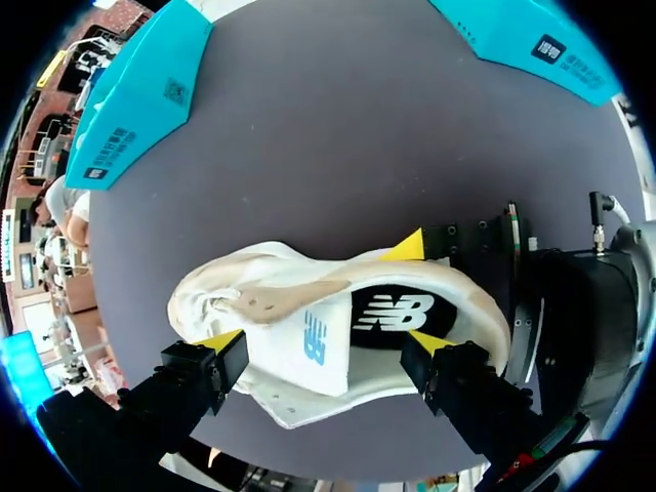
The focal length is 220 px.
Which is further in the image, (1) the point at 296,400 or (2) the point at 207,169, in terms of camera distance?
(2) the point at 207,169

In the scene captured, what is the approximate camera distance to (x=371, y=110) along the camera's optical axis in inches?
6.94

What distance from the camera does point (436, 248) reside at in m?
0.119

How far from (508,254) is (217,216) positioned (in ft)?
0.867

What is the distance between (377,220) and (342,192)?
0.040 metres

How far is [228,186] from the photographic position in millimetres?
216

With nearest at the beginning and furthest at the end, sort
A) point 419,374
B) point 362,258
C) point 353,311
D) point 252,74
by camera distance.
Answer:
1. point 419,374
2. point 353,311
3. point 362,258
4. point 252,74

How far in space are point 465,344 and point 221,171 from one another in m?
0.266

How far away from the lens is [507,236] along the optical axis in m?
0.091

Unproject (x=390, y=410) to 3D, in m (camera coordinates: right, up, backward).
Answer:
(0.074, -0.185, -0.194)

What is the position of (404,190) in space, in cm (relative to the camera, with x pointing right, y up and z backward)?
(6.9, 5.4, -17.7)

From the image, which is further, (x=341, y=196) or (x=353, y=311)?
(x=341, y=196)

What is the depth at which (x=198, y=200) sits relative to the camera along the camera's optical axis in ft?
0.746

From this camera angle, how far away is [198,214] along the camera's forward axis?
0.750 feet

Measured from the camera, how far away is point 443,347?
76 millimetres

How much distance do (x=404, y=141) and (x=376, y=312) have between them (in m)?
0.151

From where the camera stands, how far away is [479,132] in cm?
15.3

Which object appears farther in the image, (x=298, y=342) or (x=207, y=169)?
(x=207, y=169)

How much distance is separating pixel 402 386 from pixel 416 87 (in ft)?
0.858

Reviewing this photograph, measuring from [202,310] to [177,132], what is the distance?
270 millimetres

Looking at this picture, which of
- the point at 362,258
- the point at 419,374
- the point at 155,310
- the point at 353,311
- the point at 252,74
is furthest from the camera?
the point at 155,310

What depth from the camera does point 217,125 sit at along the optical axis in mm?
216

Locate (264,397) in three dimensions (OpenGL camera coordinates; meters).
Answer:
(-0.035, -0.083, -0.100)
